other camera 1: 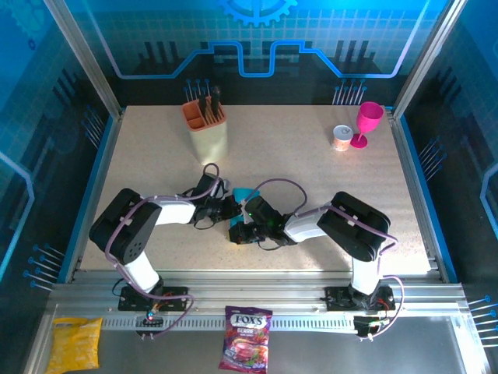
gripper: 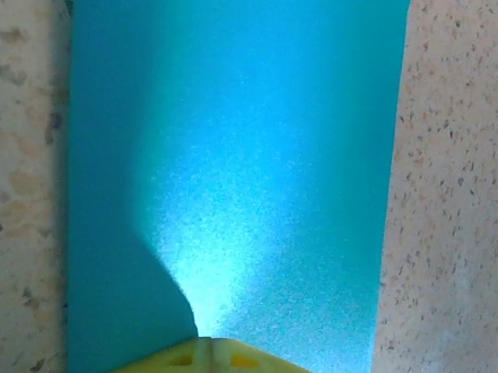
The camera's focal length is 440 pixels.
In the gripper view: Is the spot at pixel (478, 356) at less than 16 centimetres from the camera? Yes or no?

No.

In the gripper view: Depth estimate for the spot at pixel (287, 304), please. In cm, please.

The depth is 10.9 centimetres.

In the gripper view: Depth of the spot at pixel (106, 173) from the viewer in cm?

I'd say 7.2 centimetres.

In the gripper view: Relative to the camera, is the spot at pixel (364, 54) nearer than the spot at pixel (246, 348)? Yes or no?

No.

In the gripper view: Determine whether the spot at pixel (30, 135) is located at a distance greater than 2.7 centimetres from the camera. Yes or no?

Yes.

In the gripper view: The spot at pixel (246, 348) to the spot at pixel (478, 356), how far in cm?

Roughly 17.1 centimetres in a straight line.

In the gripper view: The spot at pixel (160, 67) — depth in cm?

7.7 centimetres or so.

